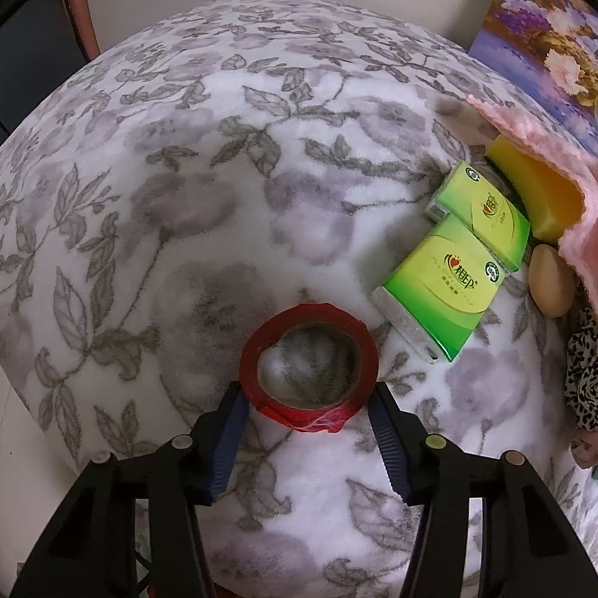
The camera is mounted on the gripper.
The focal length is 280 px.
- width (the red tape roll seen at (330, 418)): 5.4 cm
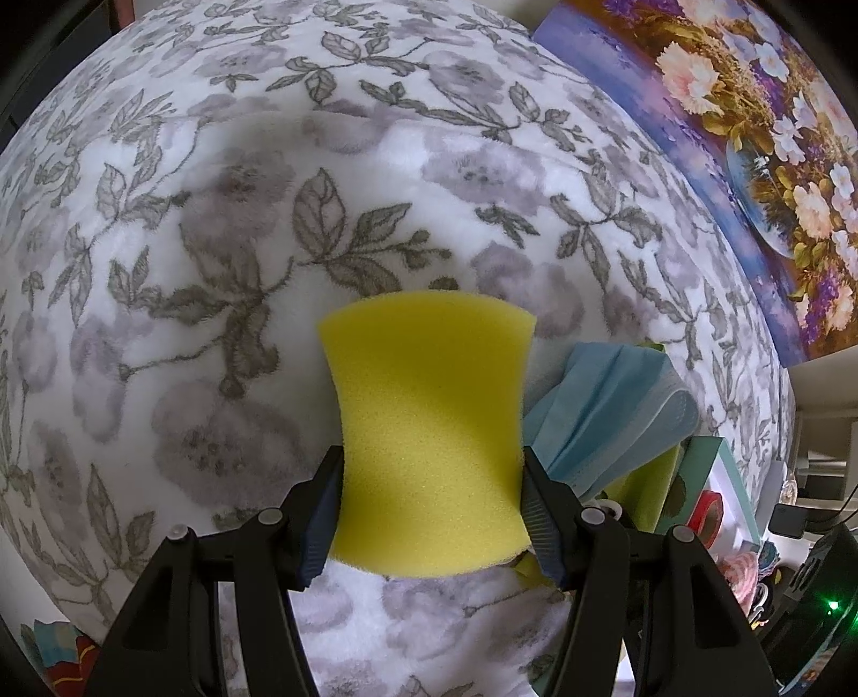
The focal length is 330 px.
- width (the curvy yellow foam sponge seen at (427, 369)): 5.7 cm
